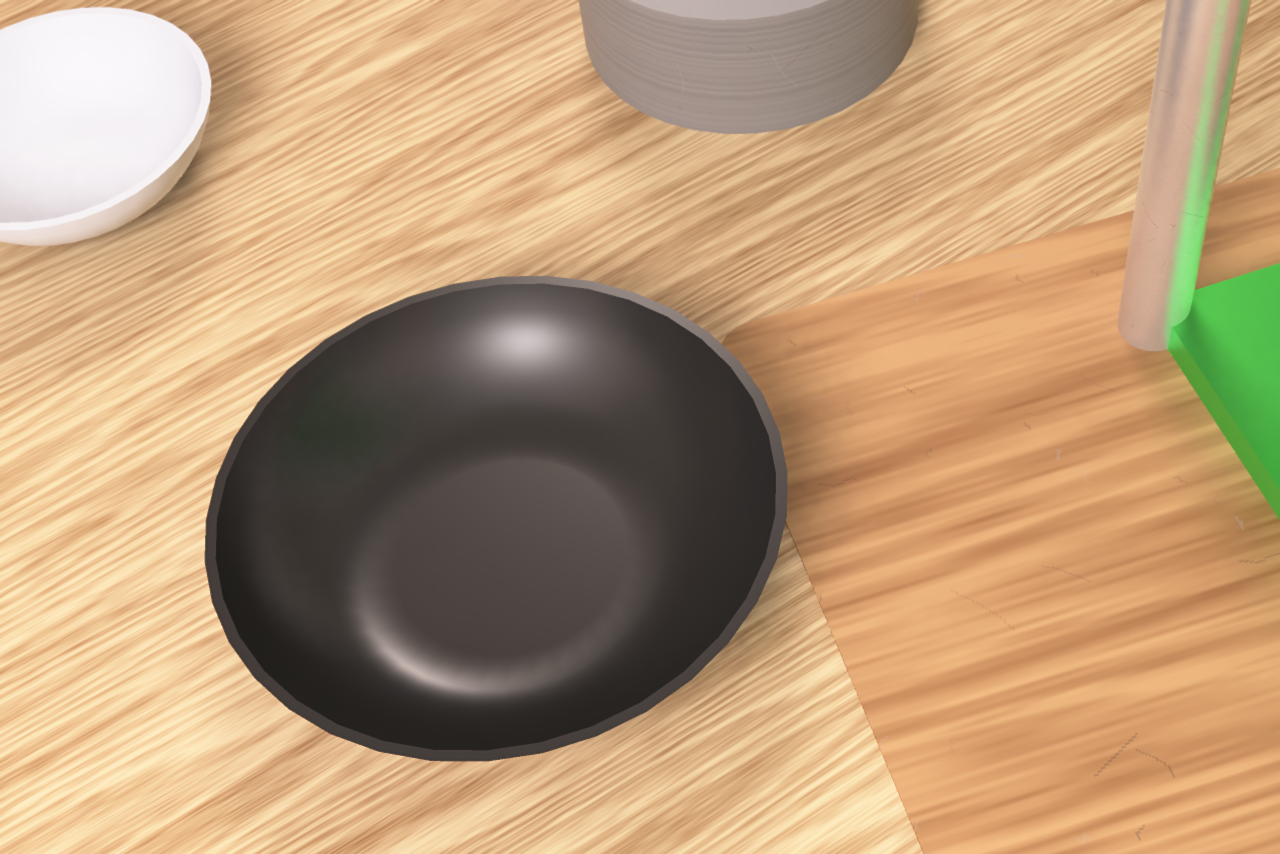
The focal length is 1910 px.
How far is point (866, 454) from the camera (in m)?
0.53
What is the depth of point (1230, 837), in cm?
45.6
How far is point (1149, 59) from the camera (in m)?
0.62
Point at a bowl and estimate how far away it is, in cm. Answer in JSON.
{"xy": [496, 518], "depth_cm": 53.0}
